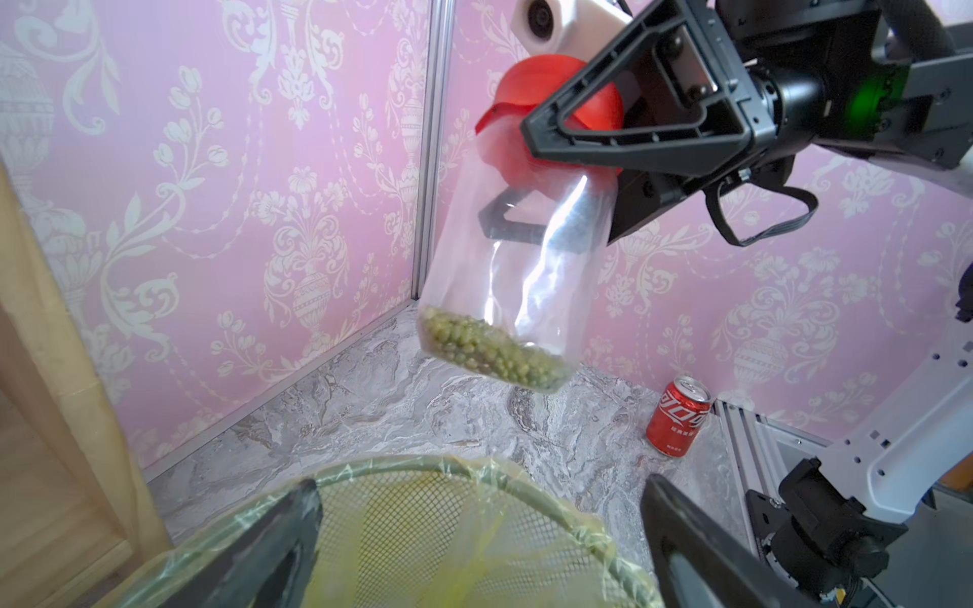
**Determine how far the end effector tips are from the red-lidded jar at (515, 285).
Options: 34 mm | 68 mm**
68 mm

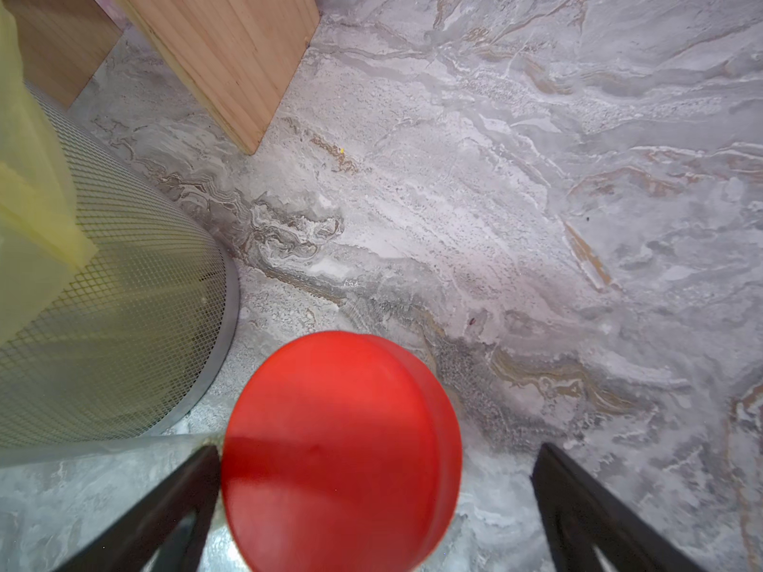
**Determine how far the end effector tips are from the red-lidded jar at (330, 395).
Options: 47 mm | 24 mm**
24 mm

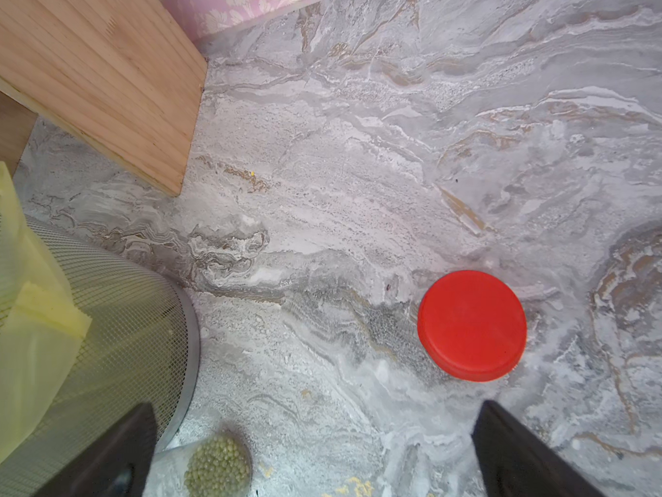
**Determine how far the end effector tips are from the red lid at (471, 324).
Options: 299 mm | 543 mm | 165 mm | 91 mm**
165 mm

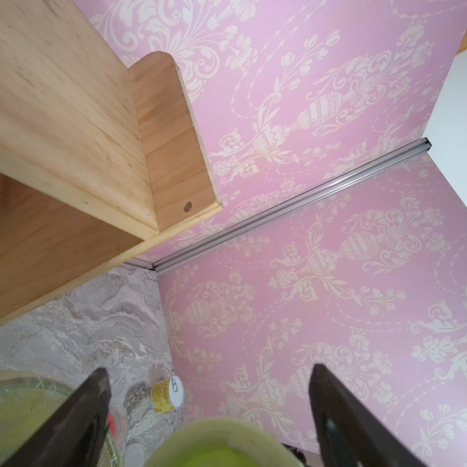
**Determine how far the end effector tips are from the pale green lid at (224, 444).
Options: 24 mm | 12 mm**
24 mm

